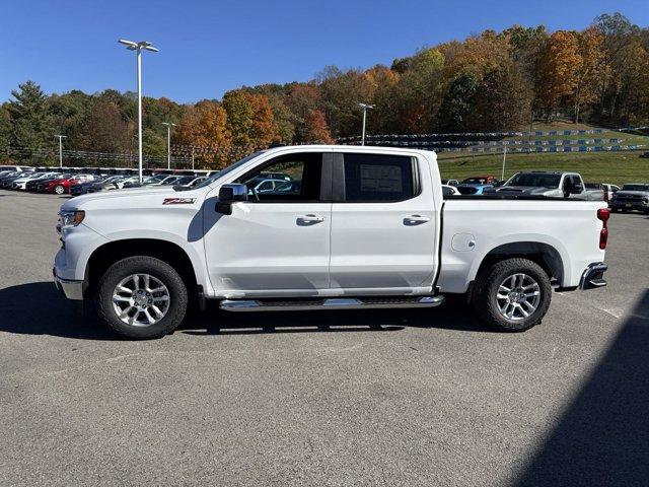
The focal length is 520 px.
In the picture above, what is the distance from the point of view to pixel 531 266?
554 cm

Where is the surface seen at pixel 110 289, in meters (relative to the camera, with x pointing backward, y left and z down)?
(-4.91, 2.04, 0.44)

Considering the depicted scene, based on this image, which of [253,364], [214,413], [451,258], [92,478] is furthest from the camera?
[451,258]

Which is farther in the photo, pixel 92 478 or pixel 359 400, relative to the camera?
pixel 359 400

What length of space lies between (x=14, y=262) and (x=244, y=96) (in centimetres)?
7270

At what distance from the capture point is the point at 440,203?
5281 millimetres

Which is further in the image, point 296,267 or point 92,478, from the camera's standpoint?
point 296,267

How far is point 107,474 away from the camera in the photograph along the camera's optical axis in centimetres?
289

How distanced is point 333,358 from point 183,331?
1732 millimetres

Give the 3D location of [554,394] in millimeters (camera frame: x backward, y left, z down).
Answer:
(-4070, -1812, 1188)

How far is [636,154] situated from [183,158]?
5857cm

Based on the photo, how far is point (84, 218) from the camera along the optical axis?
15.9 ft

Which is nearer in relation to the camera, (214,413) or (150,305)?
(214,413)

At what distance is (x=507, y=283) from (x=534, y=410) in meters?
2.01

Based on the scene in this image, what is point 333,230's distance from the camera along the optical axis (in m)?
5.07

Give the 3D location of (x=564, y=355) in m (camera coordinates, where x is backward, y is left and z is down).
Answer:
(-4.95, -2.30, 1.07)

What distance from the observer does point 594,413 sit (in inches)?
148

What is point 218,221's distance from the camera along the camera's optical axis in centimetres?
495

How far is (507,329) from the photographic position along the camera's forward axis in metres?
5.55

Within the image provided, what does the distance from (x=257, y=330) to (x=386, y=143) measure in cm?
6650

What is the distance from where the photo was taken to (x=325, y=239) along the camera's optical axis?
16.7 feet

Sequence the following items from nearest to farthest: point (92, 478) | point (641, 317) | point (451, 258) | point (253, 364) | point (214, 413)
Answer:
point (92, 478)
point (214, 413)
point (253, 364)
point (451, 258)
point (641, 317)

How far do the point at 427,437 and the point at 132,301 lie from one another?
3092 mm
